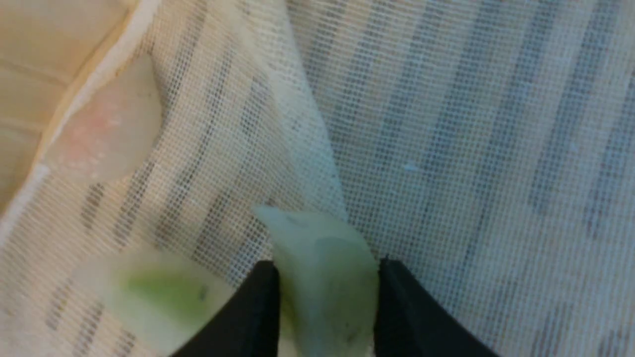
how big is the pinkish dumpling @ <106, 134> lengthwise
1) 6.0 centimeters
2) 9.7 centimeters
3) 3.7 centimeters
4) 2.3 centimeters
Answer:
3
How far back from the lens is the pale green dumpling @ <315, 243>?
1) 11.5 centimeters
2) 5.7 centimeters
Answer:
1
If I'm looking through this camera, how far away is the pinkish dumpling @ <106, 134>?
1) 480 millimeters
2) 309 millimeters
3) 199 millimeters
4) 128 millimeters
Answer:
4
